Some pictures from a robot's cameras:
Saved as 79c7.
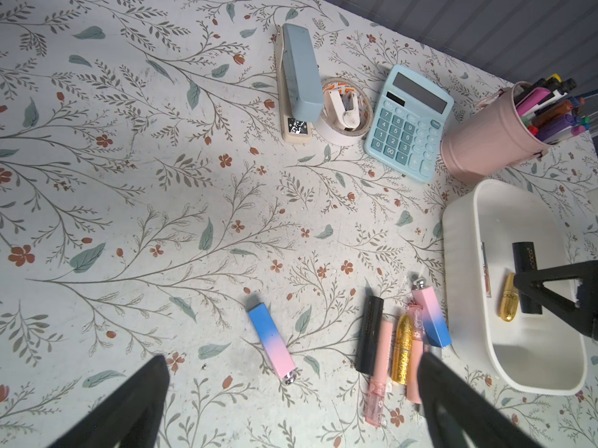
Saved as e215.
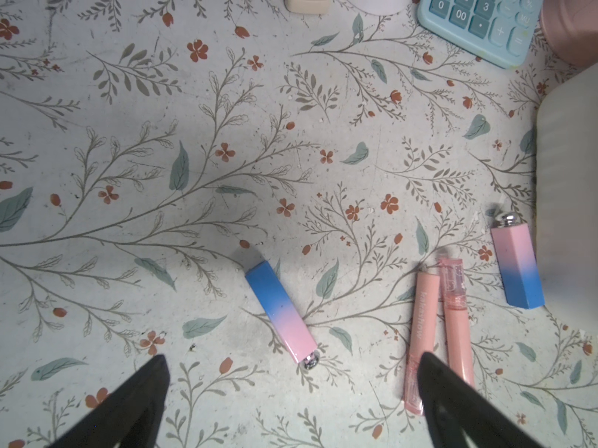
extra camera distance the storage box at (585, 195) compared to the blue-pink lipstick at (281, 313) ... 35 mm
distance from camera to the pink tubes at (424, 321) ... 205 mm
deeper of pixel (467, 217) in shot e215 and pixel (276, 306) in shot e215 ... pixel (467, 217) in shot e215
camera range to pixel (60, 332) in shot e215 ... 161 mm
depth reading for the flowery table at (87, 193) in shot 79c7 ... 246 mm
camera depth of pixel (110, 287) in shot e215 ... 170 mm
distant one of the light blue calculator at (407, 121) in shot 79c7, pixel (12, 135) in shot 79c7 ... the light blue calculator at (407, 121) in shot 79c7
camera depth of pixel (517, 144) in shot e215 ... 258 mm
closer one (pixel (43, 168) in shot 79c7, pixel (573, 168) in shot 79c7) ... pixel (43, 168) in shot 79c7
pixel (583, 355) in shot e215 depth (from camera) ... 254 mm
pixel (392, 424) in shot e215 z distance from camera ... 207 mm
